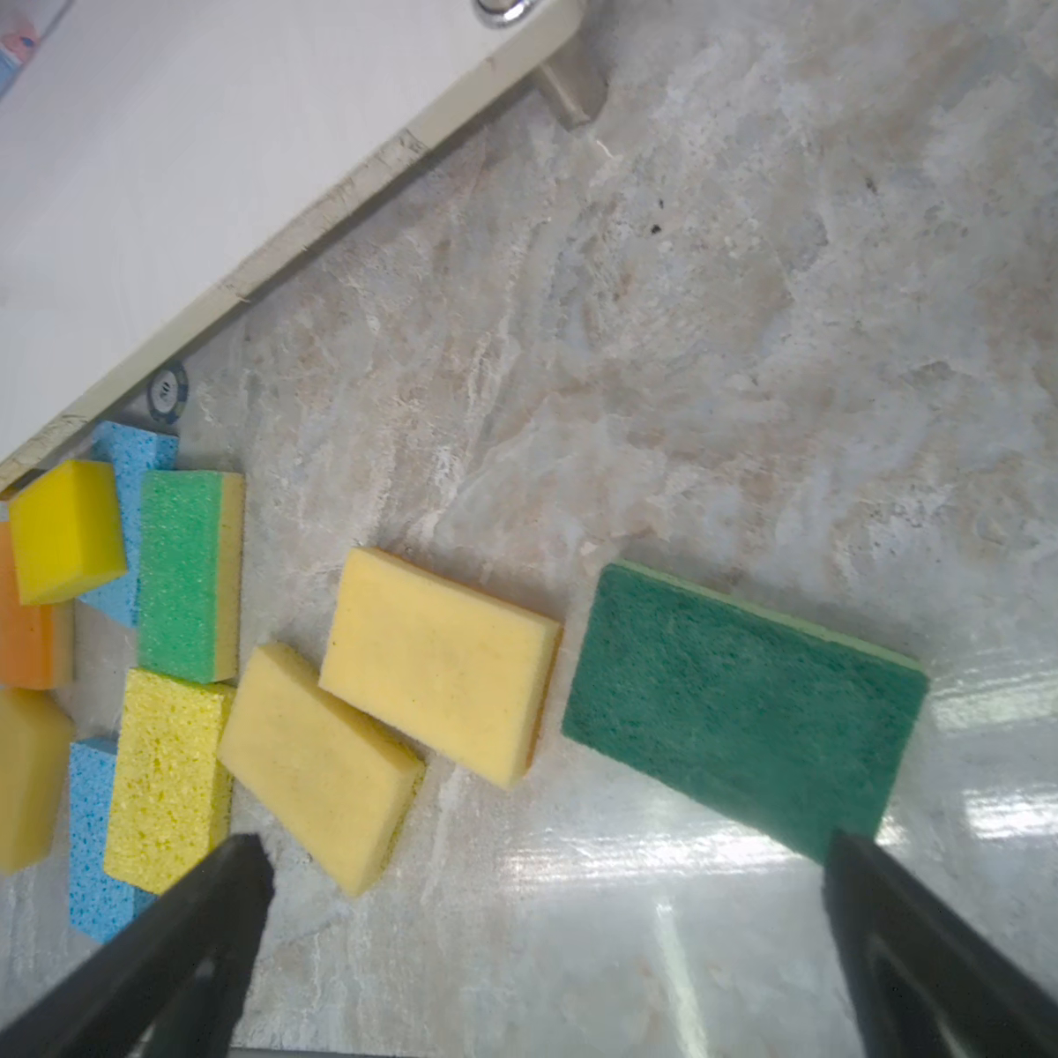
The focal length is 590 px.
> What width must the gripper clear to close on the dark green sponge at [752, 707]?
7.3 cm
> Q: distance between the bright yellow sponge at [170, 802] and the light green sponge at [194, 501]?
17.0 cm
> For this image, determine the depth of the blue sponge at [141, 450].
38.1 cm
